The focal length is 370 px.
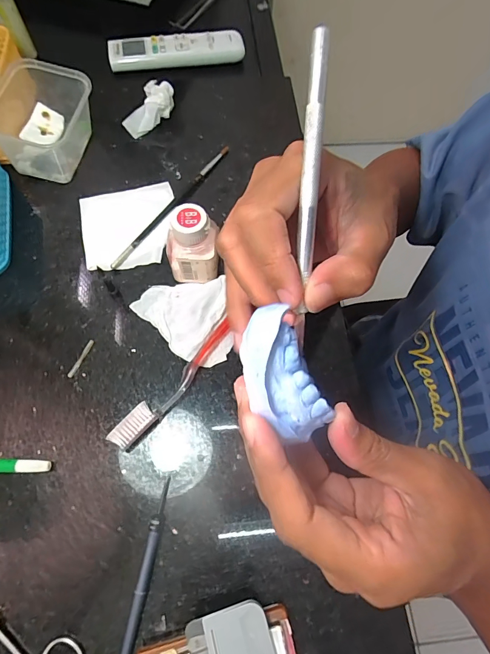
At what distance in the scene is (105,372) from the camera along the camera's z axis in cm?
31.1

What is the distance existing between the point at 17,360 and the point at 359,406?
327 mm

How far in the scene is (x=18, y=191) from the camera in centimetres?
38.2

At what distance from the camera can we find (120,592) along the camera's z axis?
25.1cm

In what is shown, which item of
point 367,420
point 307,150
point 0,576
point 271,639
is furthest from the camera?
point 367,420

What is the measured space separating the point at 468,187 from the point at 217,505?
327 millimetres

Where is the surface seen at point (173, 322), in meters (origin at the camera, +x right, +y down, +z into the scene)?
(-0.063, -0.004, 0.326)

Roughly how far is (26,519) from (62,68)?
16.15 inches

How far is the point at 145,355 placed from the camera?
0.318 m

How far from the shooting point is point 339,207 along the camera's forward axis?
0.595 feet

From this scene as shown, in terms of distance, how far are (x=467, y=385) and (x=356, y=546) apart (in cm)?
16.3

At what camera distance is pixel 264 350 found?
0.470 feet

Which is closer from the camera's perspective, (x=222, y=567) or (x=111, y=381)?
(x=222, y=567)

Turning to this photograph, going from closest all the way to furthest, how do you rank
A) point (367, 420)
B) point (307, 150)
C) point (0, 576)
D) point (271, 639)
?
point (307, 150) → point (271, 639) → point (0, 576) → point (367, 420)

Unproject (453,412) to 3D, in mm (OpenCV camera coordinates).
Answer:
(148, 61, 261)

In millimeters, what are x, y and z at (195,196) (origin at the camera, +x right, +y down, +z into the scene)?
(-52, -138, 388)

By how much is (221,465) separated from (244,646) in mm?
108

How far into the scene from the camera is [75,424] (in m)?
0.294

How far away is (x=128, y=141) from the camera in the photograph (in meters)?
0.414

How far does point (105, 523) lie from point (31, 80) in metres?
0.427

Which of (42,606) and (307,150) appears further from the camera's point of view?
(42,606)

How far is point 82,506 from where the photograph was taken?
0.271 metres
